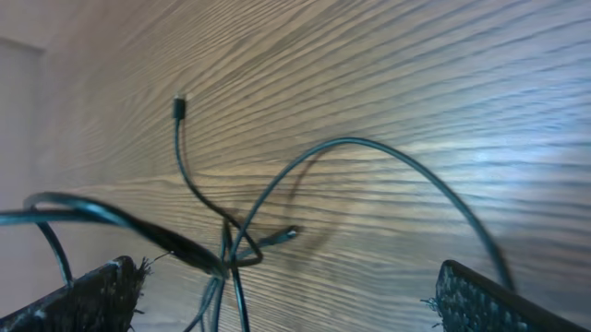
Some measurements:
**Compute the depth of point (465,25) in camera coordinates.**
Around 16.3 cm.

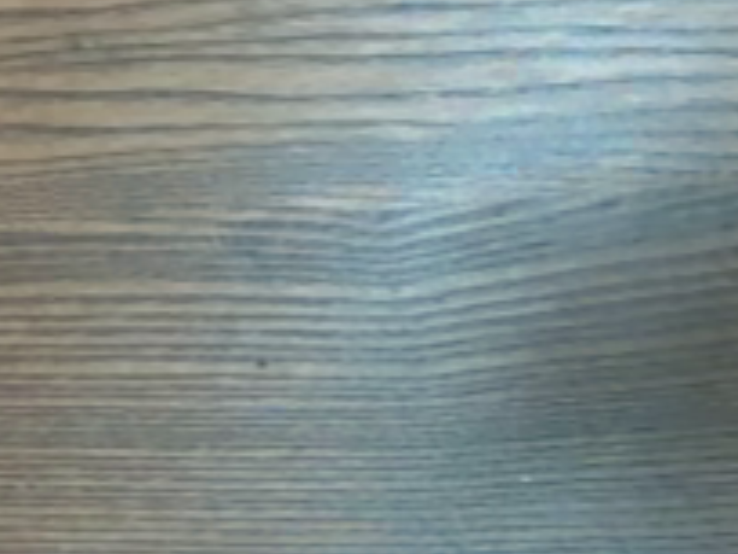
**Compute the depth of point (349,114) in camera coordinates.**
Around 30.0 cm.

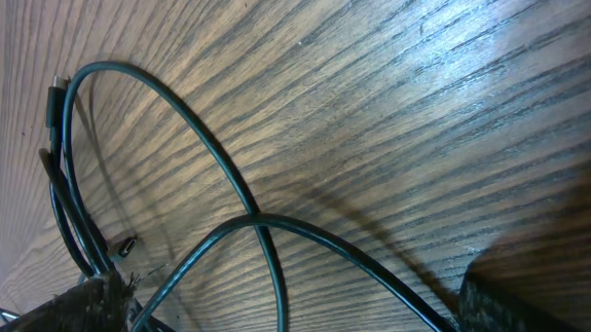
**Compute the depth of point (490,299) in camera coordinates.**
Around 7.9 cm.

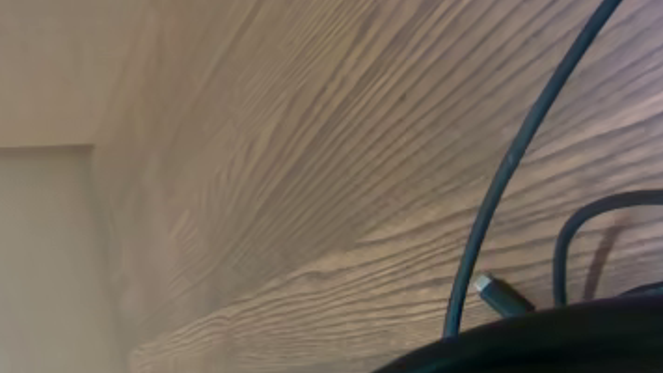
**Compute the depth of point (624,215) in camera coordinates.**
Around 25.8 cm.

